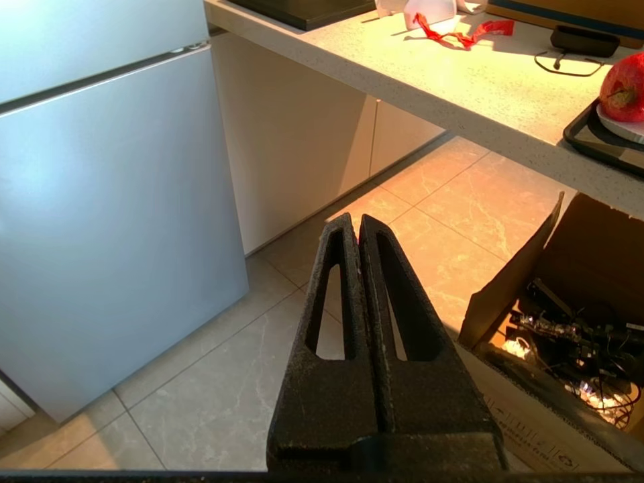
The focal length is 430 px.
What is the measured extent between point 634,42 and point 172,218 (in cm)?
89.9

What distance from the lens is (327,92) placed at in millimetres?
1202

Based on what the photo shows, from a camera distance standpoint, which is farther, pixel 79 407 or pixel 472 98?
pixel 79 407

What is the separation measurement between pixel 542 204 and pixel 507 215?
0.154 m

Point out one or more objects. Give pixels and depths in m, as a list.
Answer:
- red apple-like fruit [643, 85]: 0.462 m

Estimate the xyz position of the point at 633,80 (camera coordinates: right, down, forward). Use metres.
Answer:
(0.341, -0.176, 0.468)

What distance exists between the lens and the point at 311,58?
679mm

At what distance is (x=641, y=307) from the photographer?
104.4cm

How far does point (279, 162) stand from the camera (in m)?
1.216

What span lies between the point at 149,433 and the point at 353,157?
1.006m

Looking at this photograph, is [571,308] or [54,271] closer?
[54,271]

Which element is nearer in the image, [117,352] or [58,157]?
[58,157]

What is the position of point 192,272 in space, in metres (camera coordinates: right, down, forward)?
(-0.326, 0.077, 1.085)

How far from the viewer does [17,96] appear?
63.1cm

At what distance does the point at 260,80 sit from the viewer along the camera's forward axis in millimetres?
1024

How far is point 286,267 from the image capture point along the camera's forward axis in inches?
54.85

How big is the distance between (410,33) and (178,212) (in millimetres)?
595

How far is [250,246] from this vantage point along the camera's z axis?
52.01 inches
